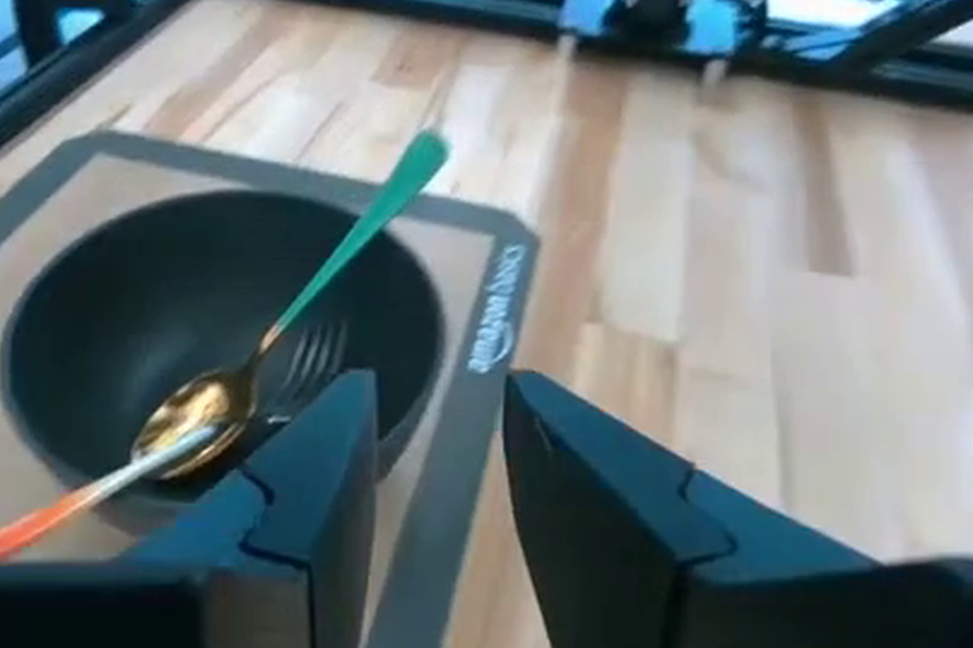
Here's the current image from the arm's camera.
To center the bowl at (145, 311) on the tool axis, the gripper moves 4.1 inches to the left and 2.7 inches down.
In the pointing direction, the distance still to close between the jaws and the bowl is 7.8 inches.
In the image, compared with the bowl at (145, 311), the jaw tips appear lower.
